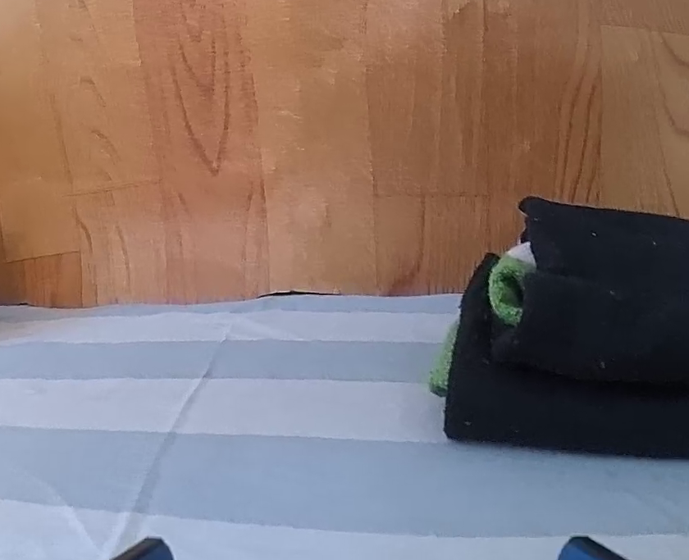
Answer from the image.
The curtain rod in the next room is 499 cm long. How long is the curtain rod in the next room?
499 cm
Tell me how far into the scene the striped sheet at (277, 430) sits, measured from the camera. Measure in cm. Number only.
27.5
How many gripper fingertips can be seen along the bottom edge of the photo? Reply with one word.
Two
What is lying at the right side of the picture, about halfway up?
It is a folded bundle of black cloth with some green fuzzy material showing.
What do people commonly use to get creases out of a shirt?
A clothes iron
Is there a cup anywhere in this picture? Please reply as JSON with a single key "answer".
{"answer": "no"}
